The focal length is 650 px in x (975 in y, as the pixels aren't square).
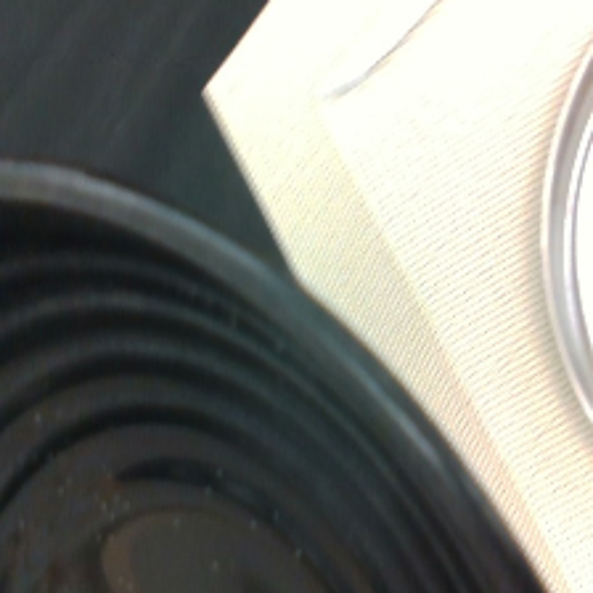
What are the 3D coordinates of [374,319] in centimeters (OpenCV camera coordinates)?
(3.4, 0.7, 32.6)

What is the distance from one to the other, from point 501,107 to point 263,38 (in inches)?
4.87

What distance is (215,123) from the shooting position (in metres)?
0.351

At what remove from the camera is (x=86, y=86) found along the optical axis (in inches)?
14.59

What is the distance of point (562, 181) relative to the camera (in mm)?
297

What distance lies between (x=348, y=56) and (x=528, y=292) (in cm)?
11.8

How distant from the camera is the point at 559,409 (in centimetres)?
30.3

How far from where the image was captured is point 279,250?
1.114ft

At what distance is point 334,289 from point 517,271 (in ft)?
0.289

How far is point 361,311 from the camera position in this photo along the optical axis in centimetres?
32.7

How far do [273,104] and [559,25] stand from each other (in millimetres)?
140

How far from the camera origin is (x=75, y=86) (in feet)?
1.222

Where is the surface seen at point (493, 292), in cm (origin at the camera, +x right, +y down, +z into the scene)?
(9.0, -0.2, 31.2)

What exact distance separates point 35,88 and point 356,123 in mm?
188

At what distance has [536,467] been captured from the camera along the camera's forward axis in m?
0.305

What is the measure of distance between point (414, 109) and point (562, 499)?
14.1 centimetres

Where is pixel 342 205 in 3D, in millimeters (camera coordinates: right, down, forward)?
(19, -31, 331)

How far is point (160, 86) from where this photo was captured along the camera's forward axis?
360 millimetres
